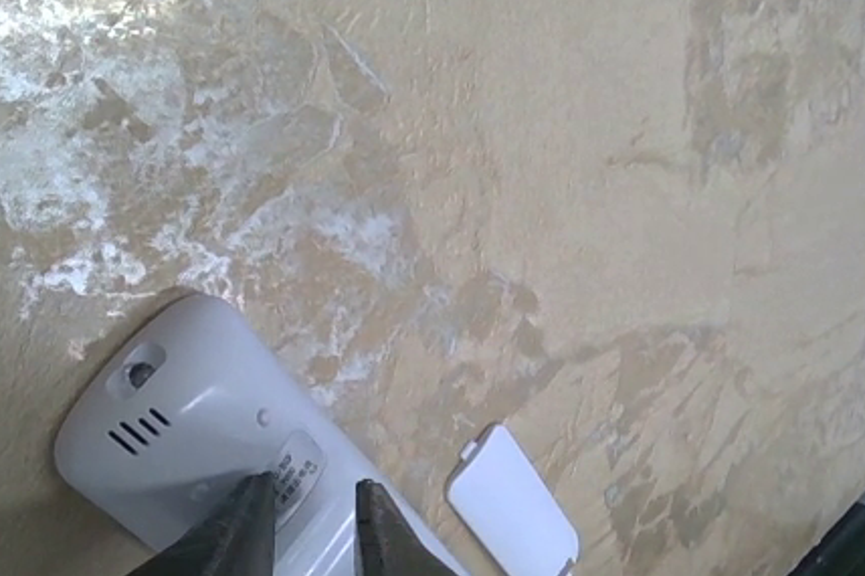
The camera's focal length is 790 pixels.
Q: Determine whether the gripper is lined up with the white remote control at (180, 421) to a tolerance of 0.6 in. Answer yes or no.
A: no
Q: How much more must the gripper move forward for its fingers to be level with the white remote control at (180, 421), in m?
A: Approx. 0.006 m.
